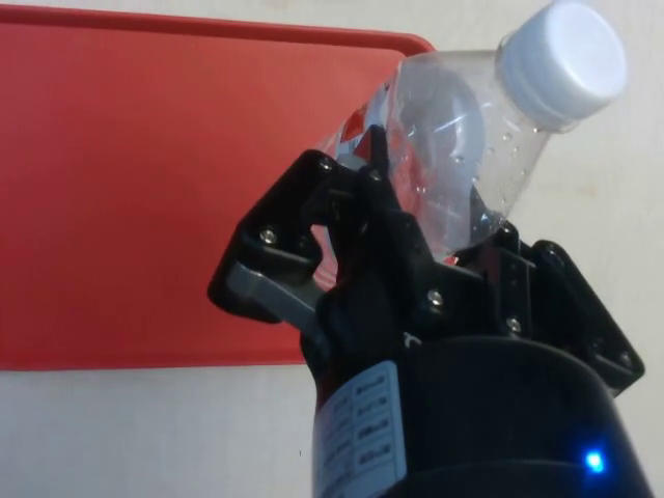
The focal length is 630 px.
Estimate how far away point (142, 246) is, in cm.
48.9
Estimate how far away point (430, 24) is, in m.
0.50
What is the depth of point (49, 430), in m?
0.50
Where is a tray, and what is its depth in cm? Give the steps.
Location: (148, 127)
Endpoints: (215, 21), (215, 364)
Size in the image = 364 - 21 = 343 px
Actual size ≈ 26.0 cm
Distance from the camera = focal length · actual size / size in the image = 630 · 26.0 / 343 = 47.8 cm
